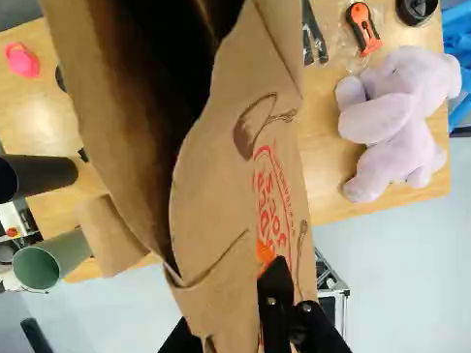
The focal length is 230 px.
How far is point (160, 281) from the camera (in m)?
1.397
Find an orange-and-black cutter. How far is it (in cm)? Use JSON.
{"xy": [358, 14], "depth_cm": 48.4}
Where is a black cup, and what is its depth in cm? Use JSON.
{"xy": [3, 178], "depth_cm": 41.5}
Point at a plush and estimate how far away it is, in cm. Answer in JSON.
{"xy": [386, 103], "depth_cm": 38.8}
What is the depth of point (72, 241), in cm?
48.3
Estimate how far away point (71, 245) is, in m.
0.473
